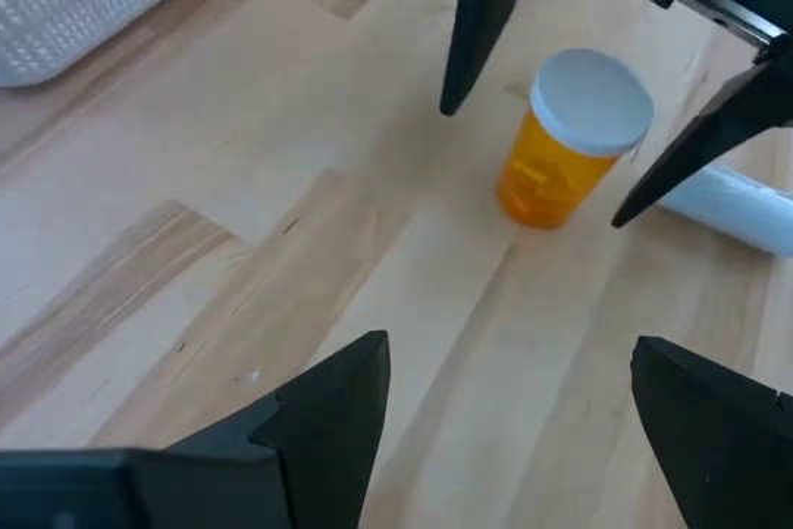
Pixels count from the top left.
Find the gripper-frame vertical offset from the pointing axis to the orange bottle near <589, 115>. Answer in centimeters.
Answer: 4.9 cm up
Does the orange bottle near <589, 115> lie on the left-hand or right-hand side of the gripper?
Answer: right
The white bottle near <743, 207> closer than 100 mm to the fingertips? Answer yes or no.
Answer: no
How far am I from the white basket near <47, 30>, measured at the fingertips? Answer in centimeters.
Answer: about 22.0 cm
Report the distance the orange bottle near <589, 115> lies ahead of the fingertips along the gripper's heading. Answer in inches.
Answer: about 2.9 in
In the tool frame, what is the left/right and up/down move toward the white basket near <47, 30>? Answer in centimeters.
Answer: 17.4 cm left and 8.0 cm up
